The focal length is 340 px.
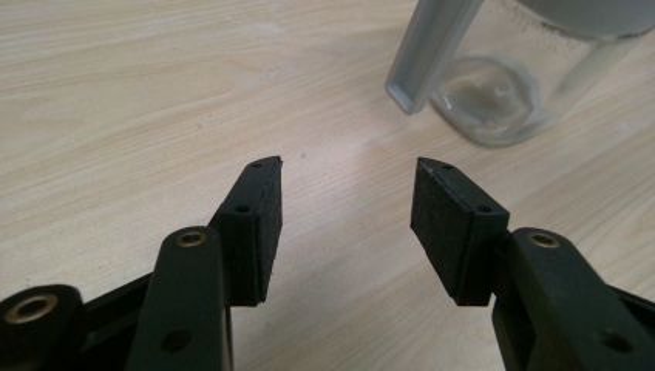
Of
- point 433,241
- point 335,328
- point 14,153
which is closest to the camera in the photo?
point 433,241

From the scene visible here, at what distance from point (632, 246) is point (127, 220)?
228mm

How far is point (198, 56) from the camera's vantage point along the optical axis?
0.628ft

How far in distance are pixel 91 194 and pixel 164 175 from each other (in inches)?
1.13

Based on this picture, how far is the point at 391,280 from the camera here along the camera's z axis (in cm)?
13.5

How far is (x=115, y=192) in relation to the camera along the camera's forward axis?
14.0 centimetres

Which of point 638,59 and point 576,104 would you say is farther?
point 638,59

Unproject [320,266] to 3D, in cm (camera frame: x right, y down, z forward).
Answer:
(-0.3, 3.2, 13.4)

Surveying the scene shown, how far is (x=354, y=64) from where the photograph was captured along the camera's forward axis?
20.6 centimetres

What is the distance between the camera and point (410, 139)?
178 mm

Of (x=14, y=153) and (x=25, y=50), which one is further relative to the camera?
(x=25, y=50)

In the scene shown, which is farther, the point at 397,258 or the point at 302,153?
the point at 302,153

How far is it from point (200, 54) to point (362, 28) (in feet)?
0.354

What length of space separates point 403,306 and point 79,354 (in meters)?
0.104

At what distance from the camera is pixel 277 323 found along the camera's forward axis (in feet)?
0.396

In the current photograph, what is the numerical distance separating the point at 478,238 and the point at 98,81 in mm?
192

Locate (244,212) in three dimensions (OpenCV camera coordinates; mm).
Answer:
(-20, 6, 79)

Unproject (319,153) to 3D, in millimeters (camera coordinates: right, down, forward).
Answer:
(-4, -16, 165)

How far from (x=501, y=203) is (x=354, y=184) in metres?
0.073

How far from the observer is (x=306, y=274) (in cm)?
13.2

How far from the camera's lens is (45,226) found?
12.9 cm

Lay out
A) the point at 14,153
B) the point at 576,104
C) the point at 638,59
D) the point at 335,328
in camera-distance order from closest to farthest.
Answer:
the point at 335,328
the point at 14,153
the point at 576,104
the point at 638,59

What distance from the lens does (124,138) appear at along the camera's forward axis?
155mm
